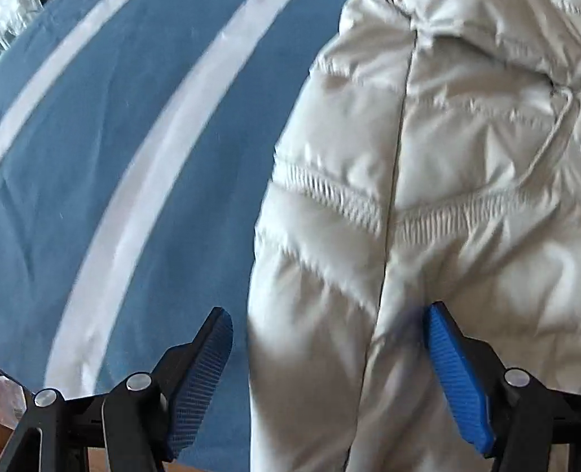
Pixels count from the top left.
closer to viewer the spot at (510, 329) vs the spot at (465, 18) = spot at (510, 329)
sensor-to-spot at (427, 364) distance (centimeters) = 10.7
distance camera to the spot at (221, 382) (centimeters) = 12.4
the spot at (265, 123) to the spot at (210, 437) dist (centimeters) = 14.3
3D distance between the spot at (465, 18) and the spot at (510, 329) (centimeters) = 16.1
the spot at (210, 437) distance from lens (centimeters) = 11.7
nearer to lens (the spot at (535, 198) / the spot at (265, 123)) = spot at (535, 198)
